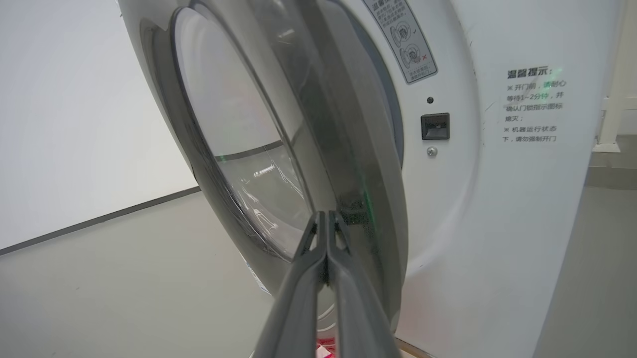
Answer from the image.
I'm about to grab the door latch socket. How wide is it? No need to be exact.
2 cm
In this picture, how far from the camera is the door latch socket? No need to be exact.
19 cm
